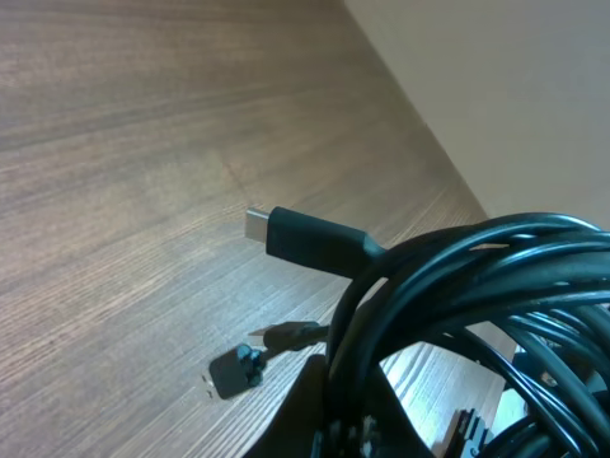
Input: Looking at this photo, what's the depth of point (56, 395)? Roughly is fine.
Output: approximately 30 centimeters
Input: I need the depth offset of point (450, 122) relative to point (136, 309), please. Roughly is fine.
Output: approximately 42 centimeters
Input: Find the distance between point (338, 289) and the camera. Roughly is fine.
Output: approximately 48 centimeters
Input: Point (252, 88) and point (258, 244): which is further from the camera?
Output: point (252, 88)
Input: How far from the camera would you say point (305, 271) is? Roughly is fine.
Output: approximately 47 centimeters
